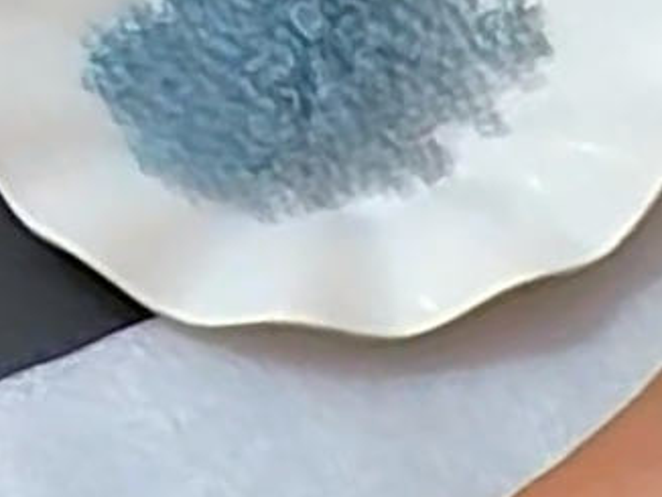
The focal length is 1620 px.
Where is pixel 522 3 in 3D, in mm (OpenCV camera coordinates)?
(49, -62, 409)

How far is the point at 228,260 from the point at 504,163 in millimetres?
70

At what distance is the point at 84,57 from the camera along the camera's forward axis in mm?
401

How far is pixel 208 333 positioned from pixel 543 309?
0.07 meters

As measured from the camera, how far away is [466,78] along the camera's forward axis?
1.314 feet

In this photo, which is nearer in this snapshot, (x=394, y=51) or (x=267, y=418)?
(x=267, y=418)

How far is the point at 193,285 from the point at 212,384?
0.093ft

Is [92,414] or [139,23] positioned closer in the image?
[92,414]

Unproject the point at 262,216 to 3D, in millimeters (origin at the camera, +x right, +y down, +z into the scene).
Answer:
(-16, -8, 381)

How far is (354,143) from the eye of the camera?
15.16 inches

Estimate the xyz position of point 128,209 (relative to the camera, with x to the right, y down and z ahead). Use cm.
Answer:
(-4.7, -0.9, 38.2)

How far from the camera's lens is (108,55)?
399 mm

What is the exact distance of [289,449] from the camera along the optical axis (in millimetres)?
350

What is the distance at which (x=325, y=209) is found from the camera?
383 mm

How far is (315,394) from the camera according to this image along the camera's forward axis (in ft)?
1.16

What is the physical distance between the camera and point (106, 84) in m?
0.40

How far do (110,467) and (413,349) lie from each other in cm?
6.9

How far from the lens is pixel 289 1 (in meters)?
0.39

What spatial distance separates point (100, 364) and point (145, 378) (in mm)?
10

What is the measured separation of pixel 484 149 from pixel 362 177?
0.03 meters

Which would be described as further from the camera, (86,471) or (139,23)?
(139,23)
